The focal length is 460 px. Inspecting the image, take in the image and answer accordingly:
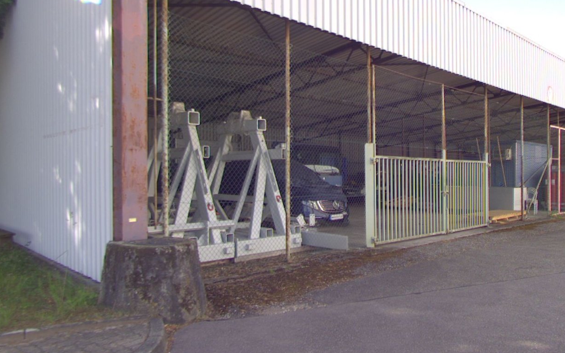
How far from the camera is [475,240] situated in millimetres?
10091

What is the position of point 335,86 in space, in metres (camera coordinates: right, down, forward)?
(2.17, -3.50, 18.47)

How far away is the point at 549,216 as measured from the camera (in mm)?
14906

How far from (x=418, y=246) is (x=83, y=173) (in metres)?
6.19

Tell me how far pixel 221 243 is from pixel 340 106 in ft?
51.3

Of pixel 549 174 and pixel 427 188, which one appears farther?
pixel 549 174

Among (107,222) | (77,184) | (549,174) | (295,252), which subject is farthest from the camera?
(549,174)

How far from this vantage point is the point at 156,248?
4.83 metres

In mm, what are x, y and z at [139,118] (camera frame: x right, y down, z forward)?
(-1721, -679, 5785)

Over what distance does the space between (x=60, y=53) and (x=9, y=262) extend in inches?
132

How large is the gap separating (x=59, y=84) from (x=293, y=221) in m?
4.61

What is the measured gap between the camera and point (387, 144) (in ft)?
100

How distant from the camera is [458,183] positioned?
11.4 metres

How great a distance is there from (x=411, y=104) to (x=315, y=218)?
49.4 feet

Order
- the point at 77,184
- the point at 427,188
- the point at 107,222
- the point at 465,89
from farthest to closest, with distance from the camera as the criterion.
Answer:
the point at 465,89
the point at 427,188
the point at 77,184
the point at 107,222

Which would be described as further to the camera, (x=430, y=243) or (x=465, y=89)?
(x=465, y=89)

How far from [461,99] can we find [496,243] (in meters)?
13.9

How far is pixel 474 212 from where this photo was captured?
1193 centimetres

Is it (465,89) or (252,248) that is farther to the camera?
(465,89)

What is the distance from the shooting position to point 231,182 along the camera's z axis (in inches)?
480

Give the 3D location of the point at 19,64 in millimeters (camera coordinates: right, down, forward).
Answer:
(-5246, -2160, 9787)

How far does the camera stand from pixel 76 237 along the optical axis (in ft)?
23.4

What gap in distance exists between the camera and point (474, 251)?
347 inches
